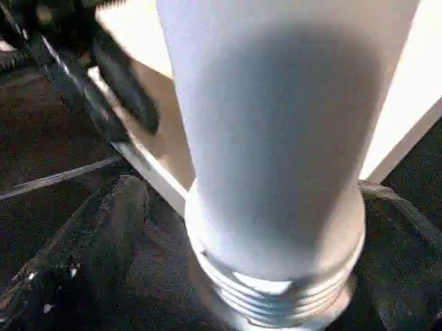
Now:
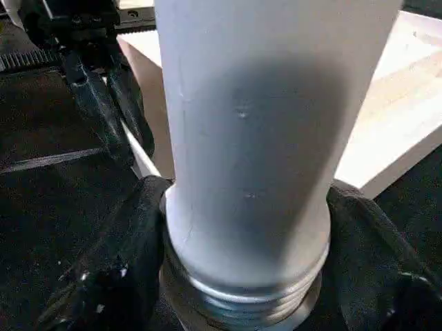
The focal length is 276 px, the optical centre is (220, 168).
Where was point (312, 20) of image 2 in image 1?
out of view
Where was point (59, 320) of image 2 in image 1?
on the gripper
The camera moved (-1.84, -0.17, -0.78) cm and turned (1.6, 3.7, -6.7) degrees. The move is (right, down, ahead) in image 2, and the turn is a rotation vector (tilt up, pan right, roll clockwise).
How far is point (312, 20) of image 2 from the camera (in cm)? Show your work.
Same point in image 1: out of view, so can't triangulate
Depth ~ 3.8 cm
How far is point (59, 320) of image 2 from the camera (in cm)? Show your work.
Same point in image 1: it moves with the camera, so can't triangulate
Depth ~ 5.0 cm
